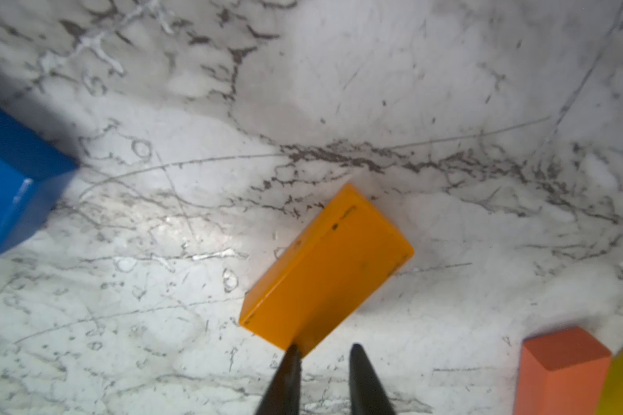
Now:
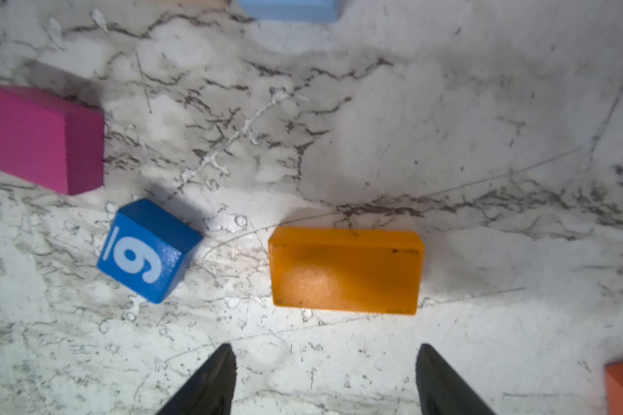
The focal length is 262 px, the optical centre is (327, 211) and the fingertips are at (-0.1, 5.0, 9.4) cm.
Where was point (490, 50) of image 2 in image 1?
out of view
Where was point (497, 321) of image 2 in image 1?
[440, 297]
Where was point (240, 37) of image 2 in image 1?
out of view
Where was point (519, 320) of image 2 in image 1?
[460, 296]
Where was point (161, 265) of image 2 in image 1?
out of view
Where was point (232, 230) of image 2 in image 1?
[127, 161]
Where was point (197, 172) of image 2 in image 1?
[69, 61]
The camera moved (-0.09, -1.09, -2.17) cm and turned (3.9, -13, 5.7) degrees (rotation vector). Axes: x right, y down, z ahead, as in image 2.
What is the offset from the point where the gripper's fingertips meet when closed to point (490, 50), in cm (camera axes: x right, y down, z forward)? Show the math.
In image 1: out of view, so can't triangulate
Depth ≈ 8.5 cm
Right of the camera ≈ 5.3 cm
Down from the camera ≈ -4.9 cm
From the fingertips = (right, down, depth) − fingertips = (5.3, -4.9, 8.5) − (-0.1, 5.0, 9.4) = (5.4, -9.9, -0.9) cm
Between the fingers? no
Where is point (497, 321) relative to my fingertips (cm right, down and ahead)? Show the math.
In image 1: (440, 297)
Lens distortion: small
Corrected for the turn = (440, 297) rotated by (-3.9, 13, -5.7) degrees = (535, 315)
Shift in x = 535 − 497 = 38 px
Pixels from centre = 535 − 327 = 208 px
Depth = (focal length × move right − pixels from centre × move ahead) / shift = (262 × (-0.09) − 208 × (-2.17)) / 38 = (-23.58 − (-451.36)) / 38 = 427.78 / 38 = 11.3 cm
Right of the camera ≈ 7.4 cm
Down from the camera ≈ 4.4 cm
From the fingertips = (right, down, depth) − fingertips = (7.4, 4.4, 11.3) − (-0.1, 5.0, 9.4) = (7.5, -0.6, 1.9) cm
Between the fingers? no
